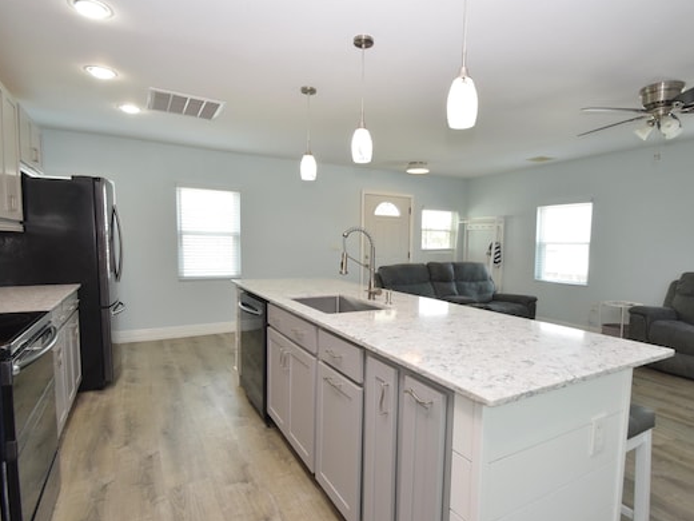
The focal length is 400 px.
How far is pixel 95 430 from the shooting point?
2810 millimetres

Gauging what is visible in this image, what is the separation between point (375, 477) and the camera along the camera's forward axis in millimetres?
1528

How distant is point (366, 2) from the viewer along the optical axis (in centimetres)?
194

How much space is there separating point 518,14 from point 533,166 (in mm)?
4652

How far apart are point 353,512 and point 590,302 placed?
5.00 m

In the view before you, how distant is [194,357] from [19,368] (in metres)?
3.04

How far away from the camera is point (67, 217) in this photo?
131 inches

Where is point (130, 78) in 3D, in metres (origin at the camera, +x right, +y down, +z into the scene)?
(-1.55, -1.31, 3.03)

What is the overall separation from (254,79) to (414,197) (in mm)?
4537

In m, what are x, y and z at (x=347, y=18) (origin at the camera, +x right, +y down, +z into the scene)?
(0.01, -1.25, 2.09)

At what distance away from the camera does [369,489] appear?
62.1 inches

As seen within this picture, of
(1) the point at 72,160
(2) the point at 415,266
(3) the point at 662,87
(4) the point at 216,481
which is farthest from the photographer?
(2) the point at 415,266

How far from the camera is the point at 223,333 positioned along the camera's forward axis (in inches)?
219

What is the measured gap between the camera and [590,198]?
5.33 metres

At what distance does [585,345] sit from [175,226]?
16.2ft

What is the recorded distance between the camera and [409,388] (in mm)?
1334

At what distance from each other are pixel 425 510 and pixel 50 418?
5.93 ft

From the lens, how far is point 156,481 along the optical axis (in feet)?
7.33

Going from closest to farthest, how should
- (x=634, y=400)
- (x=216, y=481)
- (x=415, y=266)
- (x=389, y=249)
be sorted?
(x=216, y=481), (x=634, y=400), (x=415, y=266), (x=389, y=249)

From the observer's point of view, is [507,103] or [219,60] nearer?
[219,60]

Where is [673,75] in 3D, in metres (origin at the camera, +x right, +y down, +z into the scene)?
(2.20, -1.25, 2.55)

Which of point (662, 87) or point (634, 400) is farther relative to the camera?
point (634, 400)

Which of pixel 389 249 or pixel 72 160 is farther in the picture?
pixel 389 249
